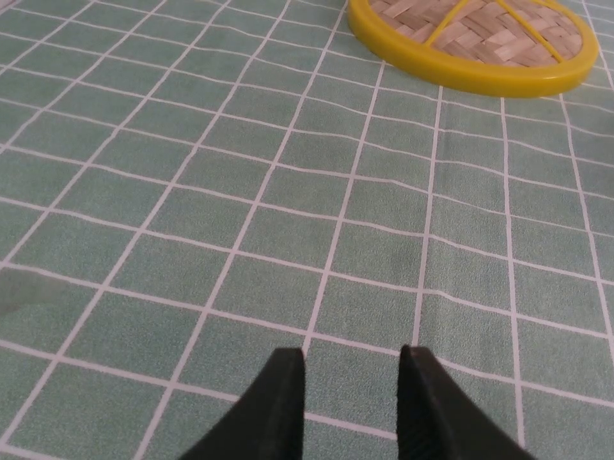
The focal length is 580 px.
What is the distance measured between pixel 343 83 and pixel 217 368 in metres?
0.258

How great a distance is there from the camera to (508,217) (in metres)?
0.337

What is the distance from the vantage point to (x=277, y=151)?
0.360 meters

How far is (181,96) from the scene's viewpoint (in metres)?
0.393

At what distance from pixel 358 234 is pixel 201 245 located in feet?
0.275

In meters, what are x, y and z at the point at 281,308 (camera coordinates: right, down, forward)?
(-0.012, 0.037, 0.271)

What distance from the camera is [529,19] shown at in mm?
488

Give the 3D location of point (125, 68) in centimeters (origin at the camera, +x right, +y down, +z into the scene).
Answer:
(-12.6, -11.3, 41.0)

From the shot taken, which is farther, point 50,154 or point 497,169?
point 497,169

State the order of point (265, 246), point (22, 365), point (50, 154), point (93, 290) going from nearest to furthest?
point (22, 365) < point (93, 290) < point (265, 246) < point (50, 154)

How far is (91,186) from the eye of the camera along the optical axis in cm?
31.9

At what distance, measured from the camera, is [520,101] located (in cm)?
44.1

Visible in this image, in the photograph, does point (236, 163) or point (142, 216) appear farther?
point (236, 163)

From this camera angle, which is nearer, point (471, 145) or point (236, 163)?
point (236, 163)

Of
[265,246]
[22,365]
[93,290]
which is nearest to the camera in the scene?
[22,365]

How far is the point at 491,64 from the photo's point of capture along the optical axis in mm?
439

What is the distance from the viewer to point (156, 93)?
39.1 centimetres

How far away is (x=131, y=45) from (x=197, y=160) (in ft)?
0.475

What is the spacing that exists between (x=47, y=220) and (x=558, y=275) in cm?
26.8

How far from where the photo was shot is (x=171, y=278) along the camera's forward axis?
277 millimetres

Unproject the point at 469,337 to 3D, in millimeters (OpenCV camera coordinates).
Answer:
(77, 51, 270)

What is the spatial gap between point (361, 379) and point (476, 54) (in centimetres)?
30.2

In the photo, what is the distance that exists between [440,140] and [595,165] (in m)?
0.108
